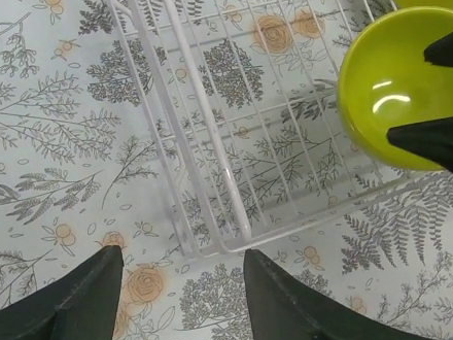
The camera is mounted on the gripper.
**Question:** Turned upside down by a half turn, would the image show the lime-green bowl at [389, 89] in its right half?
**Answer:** no

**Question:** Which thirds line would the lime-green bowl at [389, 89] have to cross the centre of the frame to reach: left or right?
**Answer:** left

